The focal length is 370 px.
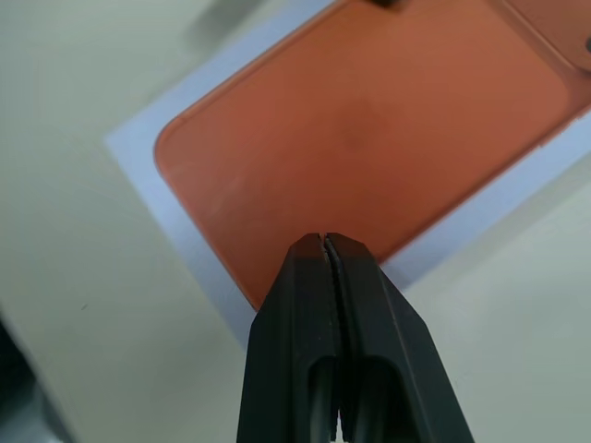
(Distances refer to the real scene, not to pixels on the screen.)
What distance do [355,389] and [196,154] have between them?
0.258ft

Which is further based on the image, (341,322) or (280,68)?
(280,68)

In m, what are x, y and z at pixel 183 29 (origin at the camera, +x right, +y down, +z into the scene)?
(-0.043, -0.077, 0.145)

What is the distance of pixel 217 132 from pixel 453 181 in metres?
0.07

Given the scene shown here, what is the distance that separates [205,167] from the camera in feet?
0.36

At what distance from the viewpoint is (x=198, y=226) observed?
0.11 m

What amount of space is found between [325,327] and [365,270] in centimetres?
1.6

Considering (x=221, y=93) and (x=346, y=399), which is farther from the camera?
(x=221, y=93)

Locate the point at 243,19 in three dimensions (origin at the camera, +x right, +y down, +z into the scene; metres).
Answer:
(-0.018, -0.078, 0.141)

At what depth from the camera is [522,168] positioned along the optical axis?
4.01 inches

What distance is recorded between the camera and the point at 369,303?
2.59 inches

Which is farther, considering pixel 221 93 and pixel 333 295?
pixel 221 93

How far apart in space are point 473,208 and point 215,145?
76 millimetres

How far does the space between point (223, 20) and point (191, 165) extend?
2.81 inches

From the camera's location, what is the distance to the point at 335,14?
117 millimetres

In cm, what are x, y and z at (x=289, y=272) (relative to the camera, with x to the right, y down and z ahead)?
(0.0, 1.1, 7.5)

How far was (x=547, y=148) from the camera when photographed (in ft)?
0.34

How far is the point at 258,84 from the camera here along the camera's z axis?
0.371ft

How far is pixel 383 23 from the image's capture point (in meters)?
0.11

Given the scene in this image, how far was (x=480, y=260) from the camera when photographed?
107 millimetres
